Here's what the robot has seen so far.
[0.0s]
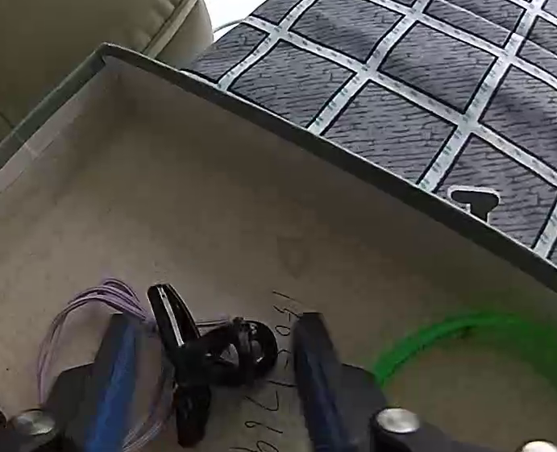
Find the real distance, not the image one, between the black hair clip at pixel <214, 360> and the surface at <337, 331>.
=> Between the black hair clip at pixel <214, 360> and the surface at <337, 331>, the distance is 3.4cm.
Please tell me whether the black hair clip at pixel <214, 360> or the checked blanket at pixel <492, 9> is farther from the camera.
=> Checking the black hair clip at pixel <214, 360> against the checked blanket at pixel <492, 9>, the farther from the camera turns out to be the checked blanket.
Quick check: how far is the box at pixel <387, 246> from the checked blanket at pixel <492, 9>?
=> From the box at pixel <387, 246> to the checked blanket at pixel <492, 9> it is 12.9cm.
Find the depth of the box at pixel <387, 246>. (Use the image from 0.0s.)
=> The range from the camera to the box at pixel <387, 246> is 12.9cm.
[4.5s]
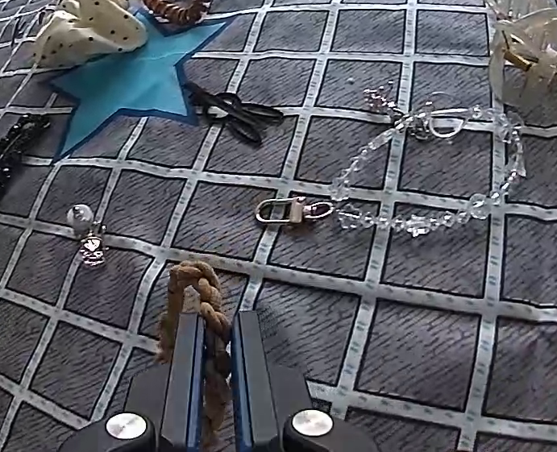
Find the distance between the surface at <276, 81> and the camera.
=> From the lens, the surface at <276, 81> is about 23.5cm away.
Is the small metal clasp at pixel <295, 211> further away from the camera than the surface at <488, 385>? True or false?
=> true
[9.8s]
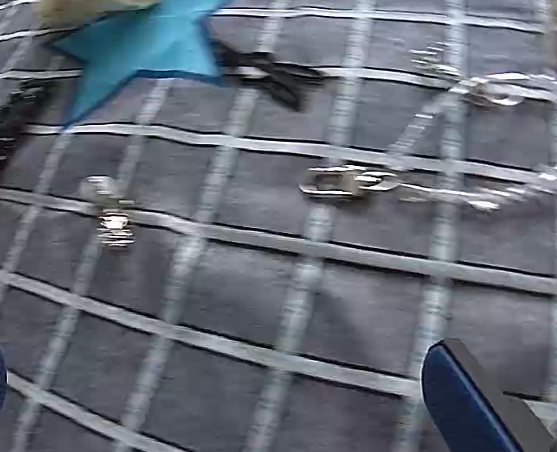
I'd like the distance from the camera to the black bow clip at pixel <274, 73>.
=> The black bow clip at pixel <274, 73> sits 20.6cm from the camera.
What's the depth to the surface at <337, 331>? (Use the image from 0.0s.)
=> The camera sees the surface at <337, 331> at a depth of 13.1cm.
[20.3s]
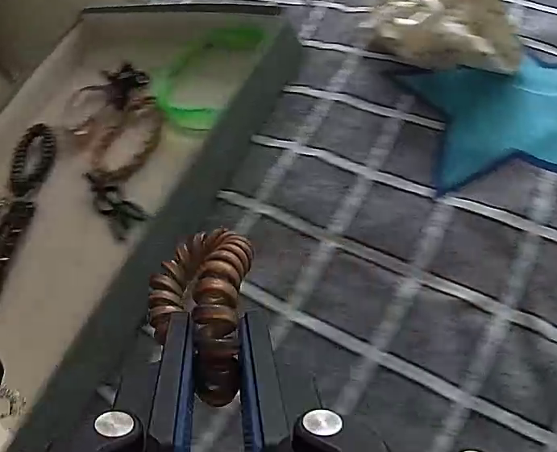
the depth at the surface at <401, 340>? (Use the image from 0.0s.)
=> The range from the camera to the surface at <401, 340> is 12.5cm.
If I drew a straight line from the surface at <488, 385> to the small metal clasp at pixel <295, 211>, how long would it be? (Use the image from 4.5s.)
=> Measured in 3D, the distance from the surface at <488, 385> to the small metal clasp at pixel <295, 211> is 9.7cm.
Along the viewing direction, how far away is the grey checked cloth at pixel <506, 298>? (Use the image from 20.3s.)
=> The estimated depth of the grey checked cloth at pixel <506, 298> from the camera is 18.8cm.
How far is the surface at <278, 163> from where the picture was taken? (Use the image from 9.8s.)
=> Along the camera's viewing axis, the surface at <278, 163> is 18.4cm out.
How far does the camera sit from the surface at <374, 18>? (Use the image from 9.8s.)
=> The depth of the surface at <374, 18> is 20.9cm.
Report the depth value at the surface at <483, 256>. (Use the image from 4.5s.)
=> The surface at <483, 256> appears at a camera distance of 16.6cm.
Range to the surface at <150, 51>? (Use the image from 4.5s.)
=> In camera coordinates, the surface at <150, 51> has a depth of 28.0cm.
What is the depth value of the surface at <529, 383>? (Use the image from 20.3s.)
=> The camera is separated from the surface at <529, 383> by 16.9cm.
